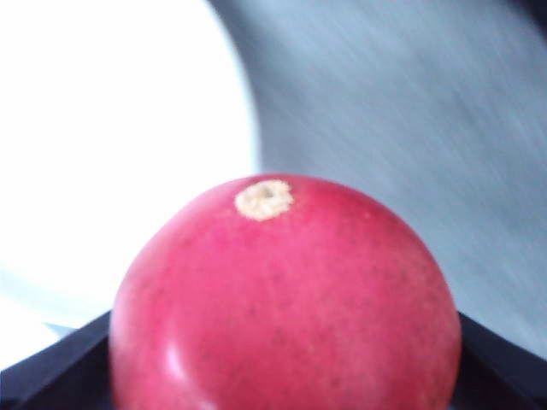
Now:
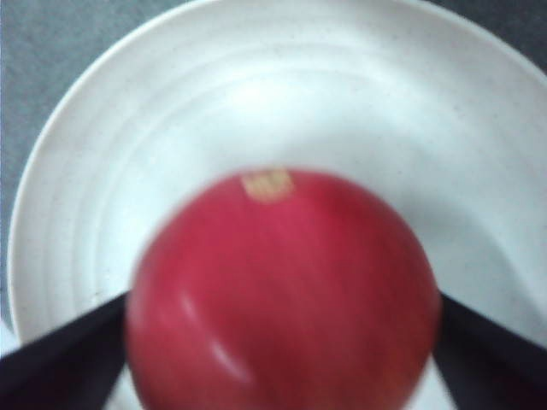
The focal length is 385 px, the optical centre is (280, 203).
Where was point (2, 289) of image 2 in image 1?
out of view
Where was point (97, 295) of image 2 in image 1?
out of view
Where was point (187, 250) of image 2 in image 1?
moved
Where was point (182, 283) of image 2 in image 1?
moved
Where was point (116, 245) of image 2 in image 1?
out of view
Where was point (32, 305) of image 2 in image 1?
out of view
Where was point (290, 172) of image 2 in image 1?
moved
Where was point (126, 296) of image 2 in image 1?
on the gripper
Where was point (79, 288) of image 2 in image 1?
out of view
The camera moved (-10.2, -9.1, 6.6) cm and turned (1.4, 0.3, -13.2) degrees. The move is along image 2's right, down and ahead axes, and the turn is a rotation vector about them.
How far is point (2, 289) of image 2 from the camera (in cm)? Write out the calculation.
In image 1: out of view, so can't triangulate
Depth by eye ~ 17.4 cm
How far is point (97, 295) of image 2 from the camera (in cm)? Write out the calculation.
In image 1: out of view, so can't triangulate
Depth by eye ~ 15.1 cm
